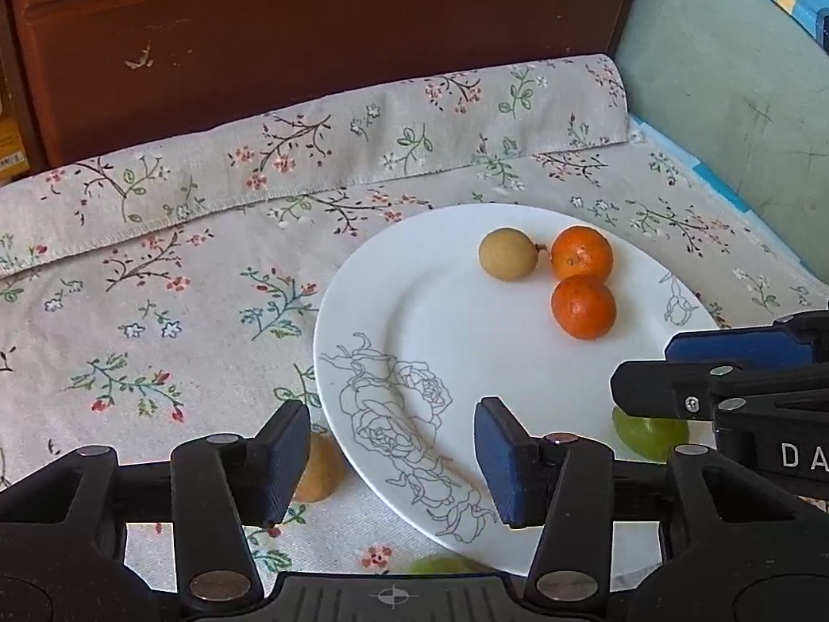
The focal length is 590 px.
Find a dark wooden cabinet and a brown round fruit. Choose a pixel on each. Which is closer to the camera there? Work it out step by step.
Dark wooden cabinet: at (314, 23), depth ≈ 31.6 cm
Brown round fruit: at (508, 253), depth ≈ 28.6 cm
Compare the depths: 28.6 < 31.6
Answer: brown round fruit
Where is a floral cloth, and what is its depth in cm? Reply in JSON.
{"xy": [117, 324], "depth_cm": 25.6}
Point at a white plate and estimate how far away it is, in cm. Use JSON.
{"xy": [474, 357], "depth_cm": 26.3}
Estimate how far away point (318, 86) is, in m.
0.346
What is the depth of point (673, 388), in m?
0.165
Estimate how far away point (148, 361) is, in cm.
24.3
